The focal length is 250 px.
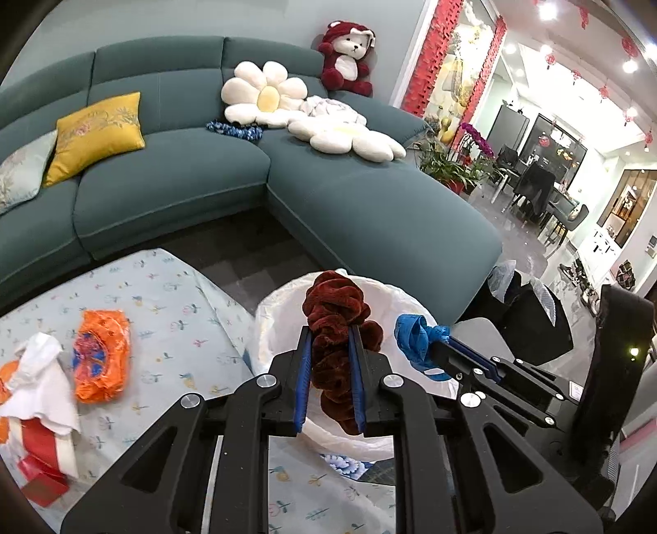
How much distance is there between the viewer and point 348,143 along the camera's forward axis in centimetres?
86.5

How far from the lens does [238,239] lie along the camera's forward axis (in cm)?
105.7

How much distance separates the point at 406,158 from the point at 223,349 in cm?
177.5

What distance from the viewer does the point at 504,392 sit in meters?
0.10

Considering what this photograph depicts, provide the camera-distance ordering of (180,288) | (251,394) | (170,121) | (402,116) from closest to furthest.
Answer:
(251,394) < (180,288) < (170,121) < (402,116)

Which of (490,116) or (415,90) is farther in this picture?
(490,116)

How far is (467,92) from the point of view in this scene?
6.003 feet

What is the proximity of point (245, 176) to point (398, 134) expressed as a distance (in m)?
0.92

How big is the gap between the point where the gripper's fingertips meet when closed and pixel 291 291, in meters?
0.20

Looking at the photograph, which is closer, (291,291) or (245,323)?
(291,291)

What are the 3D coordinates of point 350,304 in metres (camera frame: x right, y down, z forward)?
(0.010, 0.018, 0.120)

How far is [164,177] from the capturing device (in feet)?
1.98

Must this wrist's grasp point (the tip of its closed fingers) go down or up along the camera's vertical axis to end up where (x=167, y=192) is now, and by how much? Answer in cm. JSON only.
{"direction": "up", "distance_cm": 25.5}

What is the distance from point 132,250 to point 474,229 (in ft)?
3.90

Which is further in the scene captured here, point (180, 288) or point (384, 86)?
point (384, 86)

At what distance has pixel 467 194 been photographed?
265.3 cm

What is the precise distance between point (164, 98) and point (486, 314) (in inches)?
64.86

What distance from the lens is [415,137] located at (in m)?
1.27

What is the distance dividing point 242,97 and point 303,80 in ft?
1.58

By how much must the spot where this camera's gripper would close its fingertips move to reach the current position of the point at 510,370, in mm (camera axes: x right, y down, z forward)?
(133, 41, 8)

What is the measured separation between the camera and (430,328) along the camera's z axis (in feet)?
0.59

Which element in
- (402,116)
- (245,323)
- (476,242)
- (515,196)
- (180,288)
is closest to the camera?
(180,288)

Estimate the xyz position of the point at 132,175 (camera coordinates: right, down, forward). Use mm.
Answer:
(-585, -271, 546)

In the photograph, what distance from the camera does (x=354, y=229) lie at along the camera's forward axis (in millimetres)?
641

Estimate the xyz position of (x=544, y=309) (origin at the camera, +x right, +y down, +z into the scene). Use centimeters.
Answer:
(76.5, 15.0, 64.8)

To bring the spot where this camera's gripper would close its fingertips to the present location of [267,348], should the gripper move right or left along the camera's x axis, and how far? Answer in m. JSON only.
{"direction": "left", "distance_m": 0.064}

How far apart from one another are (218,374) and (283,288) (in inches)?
5.31
